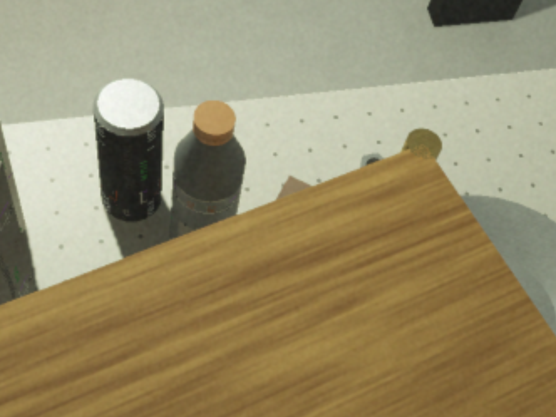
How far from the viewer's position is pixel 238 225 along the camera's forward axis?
393mm

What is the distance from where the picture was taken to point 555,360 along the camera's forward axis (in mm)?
379

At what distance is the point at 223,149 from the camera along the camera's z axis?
2.066 feet

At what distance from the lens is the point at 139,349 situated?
1.167 feet

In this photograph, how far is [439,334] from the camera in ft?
1.24

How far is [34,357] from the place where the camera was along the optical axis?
13.70 inches

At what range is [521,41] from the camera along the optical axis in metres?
2.23

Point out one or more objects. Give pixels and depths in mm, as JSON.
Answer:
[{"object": "can", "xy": [129, 148], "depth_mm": 659}, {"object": "bottle", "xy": [206, 171], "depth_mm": 637}]

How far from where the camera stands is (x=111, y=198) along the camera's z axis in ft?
2.38

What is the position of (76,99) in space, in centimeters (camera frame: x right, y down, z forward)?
(-45.0, -24.1, 195.2)
